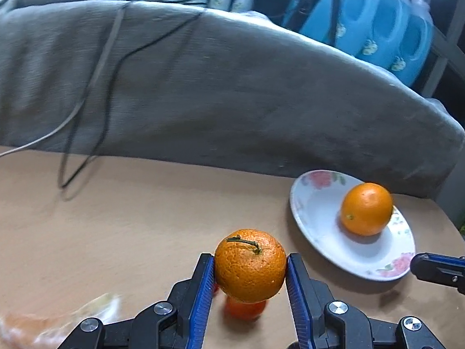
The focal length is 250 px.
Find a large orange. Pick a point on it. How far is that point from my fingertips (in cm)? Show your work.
Where the fingertips would meet: at (250, 261), depth ~ 13.1 cm
Large orange: at (250, 258), depth ~ 11.3 cm
Forward = object depth - fingertip depth = 11.3 - 13.1 = -1.8 cm
Right of the fingertips ~ 0.0 cm
Down from the fingertips ~ -0.6 cm
Total distance = sqrt(forward**2 + right**2 + down**2) = sqrt((-1.8)**2 + 0.0**2 + (-0.6)**2) = 1.9 cm
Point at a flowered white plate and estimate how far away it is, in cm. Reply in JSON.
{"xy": [381, 256], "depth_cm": 27.8}
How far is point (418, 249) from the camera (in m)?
0.320
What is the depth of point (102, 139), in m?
0.266
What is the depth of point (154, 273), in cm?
19.3
